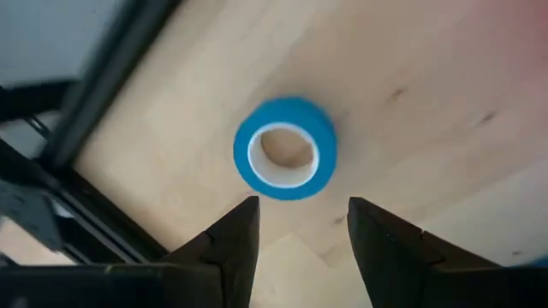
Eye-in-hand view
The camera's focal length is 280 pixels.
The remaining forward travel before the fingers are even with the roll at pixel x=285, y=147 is 8.2 centimeters.
